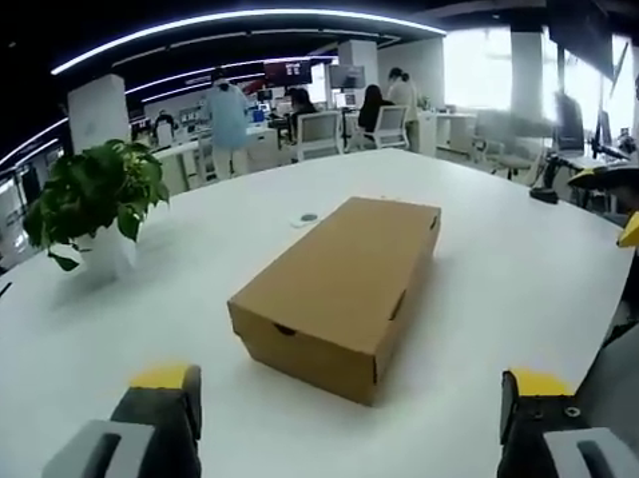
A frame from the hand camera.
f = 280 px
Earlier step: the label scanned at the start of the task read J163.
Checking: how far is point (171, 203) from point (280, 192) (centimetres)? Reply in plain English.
approx 43.1 centimetres

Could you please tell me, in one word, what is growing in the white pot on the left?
Plant

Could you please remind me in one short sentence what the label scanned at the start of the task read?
The scanned label read J163.

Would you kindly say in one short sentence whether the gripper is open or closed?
The gripper is open.

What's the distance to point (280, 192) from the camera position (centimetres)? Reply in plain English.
It's roughly 84.7 centimetres from the lens.

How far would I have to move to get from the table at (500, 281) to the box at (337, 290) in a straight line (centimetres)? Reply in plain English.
Approximately 28.1 centimetres.

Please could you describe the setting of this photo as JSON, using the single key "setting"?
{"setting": "office"}

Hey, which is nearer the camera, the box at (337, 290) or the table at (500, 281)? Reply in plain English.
The box, by the look of it.

